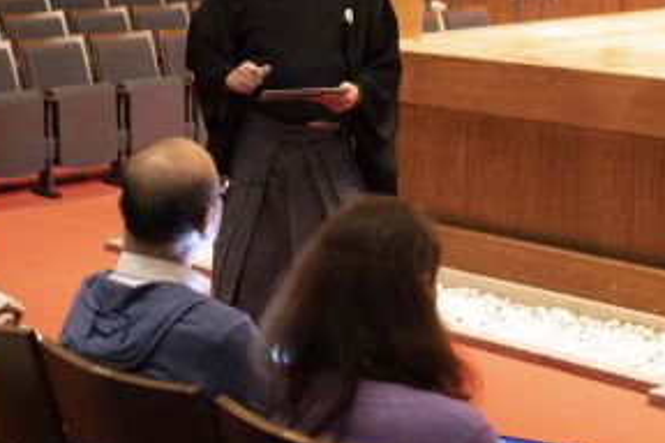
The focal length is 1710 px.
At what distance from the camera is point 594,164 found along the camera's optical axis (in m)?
5.54

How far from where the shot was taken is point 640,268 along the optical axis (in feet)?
17.7

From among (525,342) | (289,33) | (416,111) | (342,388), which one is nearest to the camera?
(342,388)

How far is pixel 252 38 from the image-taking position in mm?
4295

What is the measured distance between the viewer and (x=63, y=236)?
653 cm

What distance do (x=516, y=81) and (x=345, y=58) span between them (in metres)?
1.34

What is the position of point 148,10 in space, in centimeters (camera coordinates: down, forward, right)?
(-110, 884, -95)

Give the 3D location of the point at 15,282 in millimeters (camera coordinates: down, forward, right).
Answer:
(209, 5798, -1086)

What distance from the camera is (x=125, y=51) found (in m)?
7.85

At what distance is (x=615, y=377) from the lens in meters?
4.74

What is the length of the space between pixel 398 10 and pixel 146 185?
10.8 ft

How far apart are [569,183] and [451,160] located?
1.61 ft

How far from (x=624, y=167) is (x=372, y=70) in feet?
4.71

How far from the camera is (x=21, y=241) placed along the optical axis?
21.1 ft

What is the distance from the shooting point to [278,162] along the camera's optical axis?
14.1 ft

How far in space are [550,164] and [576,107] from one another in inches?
12.5

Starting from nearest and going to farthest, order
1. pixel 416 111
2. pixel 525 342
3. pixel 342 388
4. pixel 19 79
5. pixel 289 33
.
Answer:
1. pixel 342 388
2. pixel 289 33
3. pixel 525 342
4. pixel 416 111
5. pixel 19 79

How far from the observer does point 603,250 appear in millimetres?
5562

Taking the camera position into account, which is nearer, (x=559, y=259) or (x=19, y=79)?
(x=559, y=259)

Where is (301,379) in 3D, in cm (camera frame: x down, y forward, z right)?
(21, 232, -4)

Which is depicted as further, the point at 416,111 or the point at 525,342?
the point at 416,111

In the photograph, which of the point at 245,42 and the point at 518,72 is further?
the point at 518,72

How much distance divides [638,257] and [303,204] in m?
1.59
